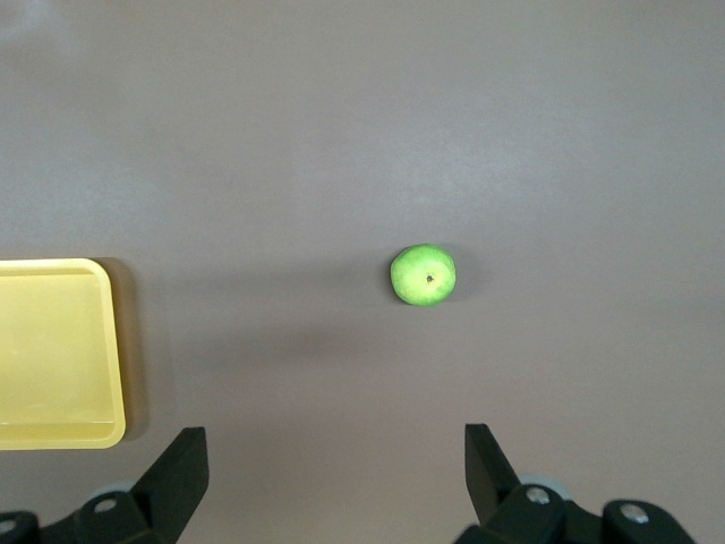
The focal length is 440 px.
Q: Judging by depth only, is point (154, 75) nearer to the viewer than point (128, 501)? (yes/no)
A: no
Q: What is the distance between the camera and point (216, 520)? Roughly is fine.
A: approx. 0.64 m
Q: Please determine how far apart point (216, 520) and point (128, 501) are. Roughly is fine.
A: approx. 0.64 m
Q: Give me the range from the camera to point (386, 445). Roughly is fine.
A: approx. 0.61 m
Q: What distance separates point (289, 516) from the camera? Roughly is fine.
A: approx. 0.63 m
